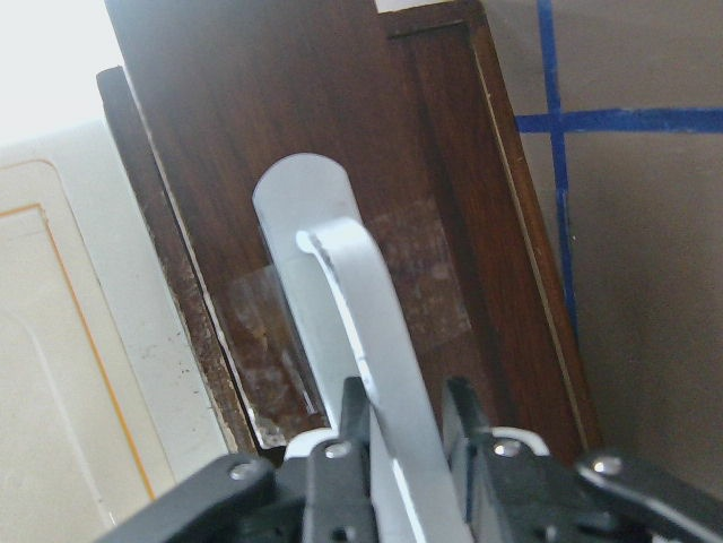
1. Of the point at <303, 120> and the white bar at pixel <362, 307>, which sits deeper in the scene? Answer in a sentence.
Between the point at <303, 120> and the white bar at pixel <362, 307>, the one lying at greater depth is the point at <303, 120>.
2. Depth reading at the point at <120, 146>? Answer in a sentence.
The point at <120, 146> lies at roughly 9.4 inches from the camera.
3. Report the point-to-point distance between the point at <282, 111> and the white bar at pixel <362, 307>. Answer in a sentence.
The distance of the point at <282, 111> from the white bar at pixel <362, 307> is about 2.6 inches.
4. What distance is the point at <375, 474> from the camera at? Answer in a sentence.
Relative to the camera, the point at <375, 474> sits at a depth of 5.9 inches.
